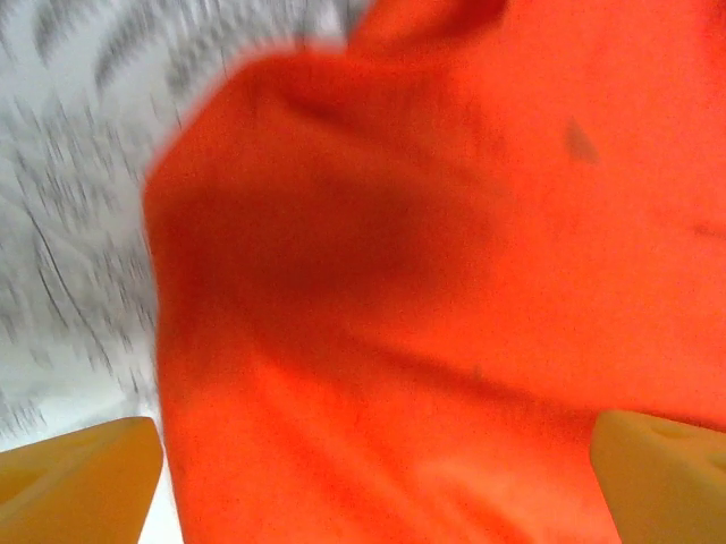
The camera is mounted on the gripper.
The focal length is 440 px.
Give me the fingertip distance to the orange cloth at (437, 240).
8.7 cm.
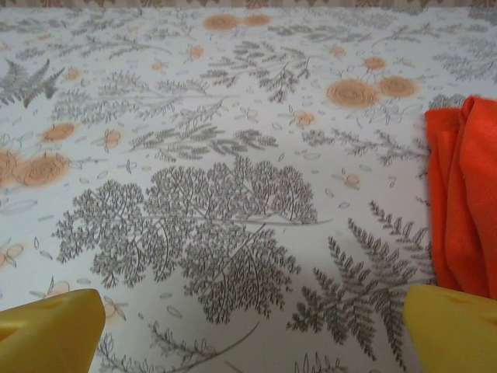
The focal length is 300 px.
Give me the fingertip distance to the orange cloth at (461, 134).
15.7 cm.
